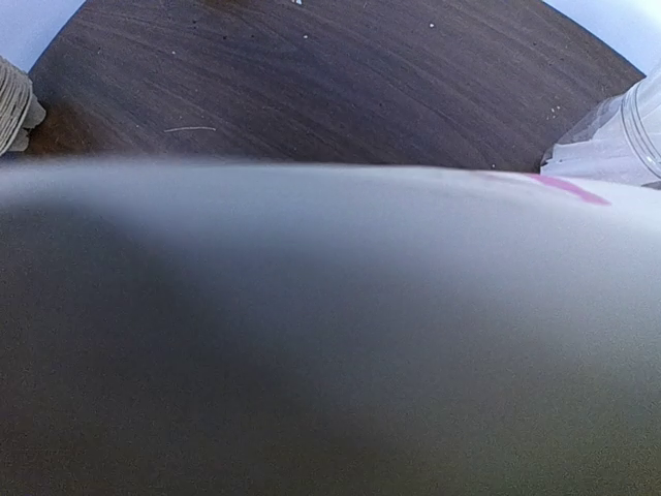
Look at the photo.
1. Need depth of pixel [609, 112] from the camera. Use mm.
About 158 mm.
2. Need depth of pixel [376, 38] from the camera. Use mm.
About 288 mm.
3. Need depth of pixel [317, 16] from the camera. Use mm.
About 298 mm.
